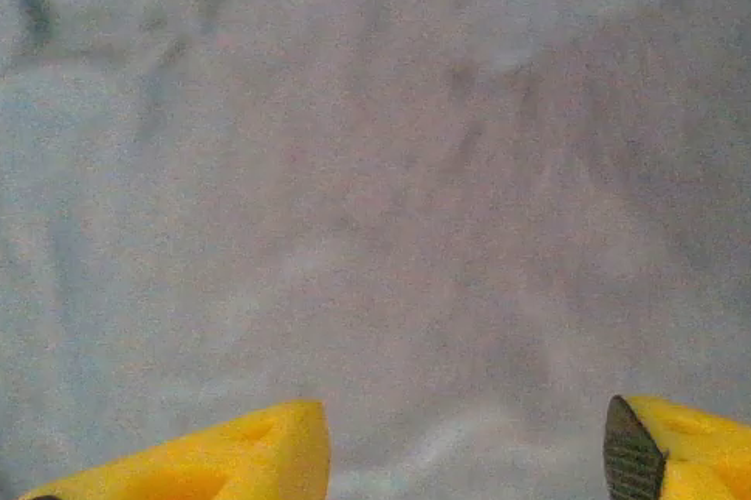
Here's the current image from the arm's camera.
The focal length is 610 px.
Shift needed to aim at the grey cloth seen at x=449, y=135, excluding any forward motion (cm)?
It needs 0.4cm left and 0.7cm up.

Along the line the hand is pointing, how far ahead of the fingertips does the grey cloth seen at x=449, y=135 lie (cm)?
Approximately 11.1cm.

